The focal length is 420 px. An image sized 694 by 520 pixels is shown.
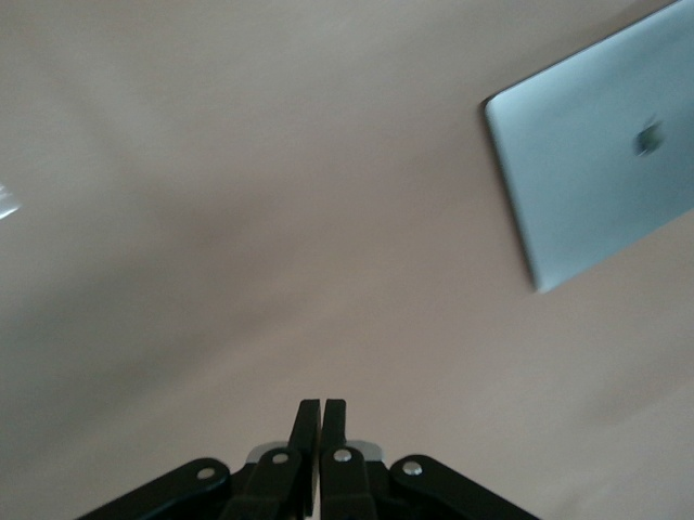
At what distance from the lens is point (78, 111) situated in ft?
0.957

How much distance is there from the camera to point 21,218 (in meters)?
0.304

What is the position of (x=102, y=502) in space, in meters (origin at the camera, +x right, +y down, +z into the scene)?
(-0.236, 0.226, 0.396)

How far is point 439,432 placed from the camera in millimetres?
481

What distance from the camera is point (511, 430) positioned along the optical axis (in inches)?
20.11

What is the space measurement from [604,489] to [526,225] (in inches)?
17.80

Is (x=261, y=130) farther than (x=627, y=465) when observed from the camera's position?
No

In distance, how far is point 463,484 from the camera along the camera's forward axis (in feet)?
0.335

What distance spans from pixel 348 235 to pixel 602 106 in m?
0.271

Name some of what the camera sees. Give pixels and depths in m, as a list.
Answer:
- laptop (598, 164): 0.414 m

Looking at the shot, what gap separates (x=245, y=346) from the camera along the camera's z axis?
0.383m

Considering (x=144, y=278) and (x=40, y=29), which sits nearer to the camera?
(x=40, y=29)

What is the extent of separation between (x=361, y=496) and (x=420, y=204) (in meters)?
0.315

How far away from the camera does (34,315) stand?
32.7 cm

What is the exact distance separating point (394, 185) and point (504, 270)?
15.4 cm

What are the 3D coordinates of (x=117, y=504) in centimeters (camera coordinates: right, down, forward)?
(-5.4, 5.6, 9.7)

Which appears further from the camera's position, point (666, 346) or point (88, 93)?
point (666, 346)

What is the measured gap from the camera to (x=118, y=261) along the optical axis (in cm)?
33.1
